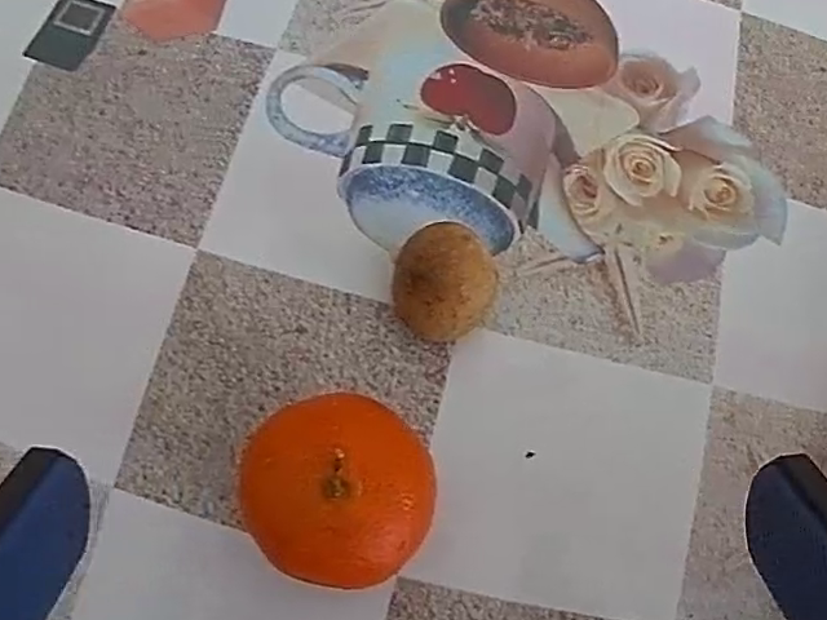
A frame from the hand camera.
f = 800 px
Prompt: The brown longan @ 442,282 — how wide is it in reality? Tell me briefly.
Response: The real width of the brown longan @ 442,282 is roughly 2.5 cm.

Prompt: Camera distance of the brown longan @ 442,282? Tell me briefly.
Response: The brown longan @ 442,282 is at a depth of 17.2 cm.

Prompt: How far is the small orange @ 337,488 away from the brown longan @ 442,282? Tell me briefly.
Response: The estimated distance from the brown longan @ 442,282 to the small orange @ 337,488 is 5.2 cm.

